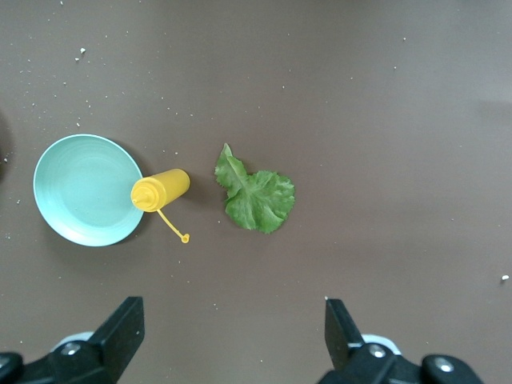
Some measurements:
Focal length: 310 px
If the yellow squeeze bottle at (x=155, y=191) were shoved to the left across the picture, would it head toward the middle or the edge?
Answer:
the edge
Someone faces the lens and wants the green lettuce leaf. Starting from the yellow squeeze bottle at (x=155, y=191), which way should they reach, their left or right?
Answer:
left
